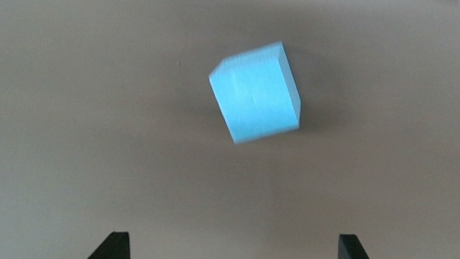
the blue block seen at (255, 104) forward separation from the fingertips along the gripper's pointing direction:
12.9 centimetres.
